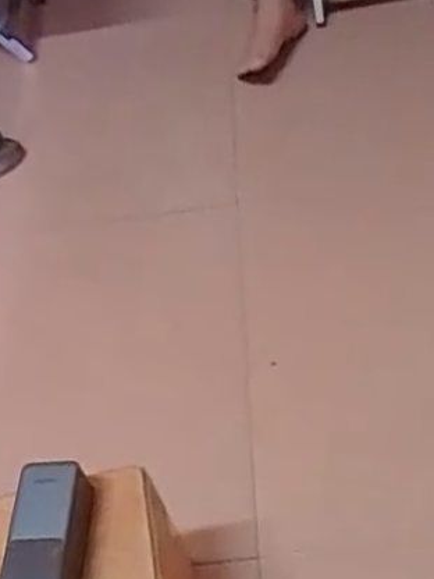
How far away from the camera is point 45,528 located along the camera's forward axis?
0.695 metres

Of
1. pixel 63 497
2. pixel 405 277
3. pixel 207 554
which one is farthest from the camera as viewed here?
pixel 405 277

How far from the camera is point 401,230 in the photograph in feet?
5.918

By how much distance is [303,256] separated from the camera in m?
1.855

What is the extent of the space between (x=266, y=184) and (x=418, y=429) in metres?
0.636

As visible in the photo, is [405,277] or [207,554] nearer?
[207,554]

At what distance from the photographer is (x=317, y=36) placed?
163.8 centimetres

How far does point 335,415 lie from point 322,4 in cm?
84.9

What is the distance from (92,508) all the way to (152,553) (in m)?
0.076

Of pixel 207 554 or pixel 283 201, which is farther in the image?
pixel 283 201

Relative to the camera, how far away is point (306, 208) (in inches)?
73.12

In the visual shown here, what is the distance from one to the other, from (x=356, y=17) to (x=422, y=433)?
854 millimetres

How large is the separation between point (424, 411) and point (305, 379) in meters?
0.280

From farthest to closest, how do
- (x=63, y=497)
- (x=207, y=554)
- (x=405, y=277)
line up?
(x=405, y=277)
(x=207, y=554)
(x=63, y=497)

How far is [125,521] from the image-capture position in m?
0.730

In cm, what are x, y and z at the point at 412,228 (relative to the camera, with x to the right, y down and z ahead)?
(42.7, -13.1, 178.5)

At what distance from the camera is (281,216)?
6.164 ft

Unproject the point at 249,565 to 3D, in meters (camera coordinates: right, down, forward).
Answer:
(0.037, 0.319, 0.923)

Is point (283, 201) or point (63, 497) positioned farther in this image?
point (283, 201)

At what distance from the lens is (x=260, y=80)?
1.496m

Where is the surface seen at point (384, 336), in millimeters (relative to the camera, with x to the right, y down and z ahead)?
(366, 102, 1771)

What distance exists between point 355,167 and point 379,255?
0.654 ft

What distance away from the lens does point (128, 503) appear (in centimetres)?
74.1
